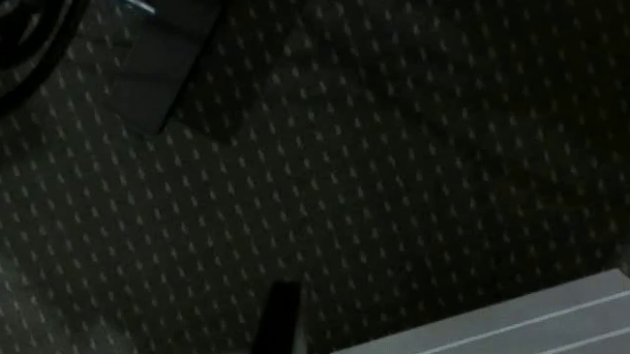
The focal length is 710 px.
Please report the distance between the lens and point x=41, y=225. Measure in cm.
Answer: Point x=41, y=225 sits about 97.9 cm away.
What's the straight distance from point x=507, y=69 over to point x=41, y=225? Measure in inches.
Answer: 25.3 in or so.
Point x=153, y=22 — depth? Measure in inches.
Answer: Roughly 33.9 in.
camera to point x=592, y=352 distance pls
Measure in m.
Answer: It's roughly 0.537 m from the lens.
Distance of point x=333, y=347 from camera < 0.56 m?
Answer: No.
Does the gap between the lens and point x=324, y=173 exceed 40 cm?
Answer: Yes.
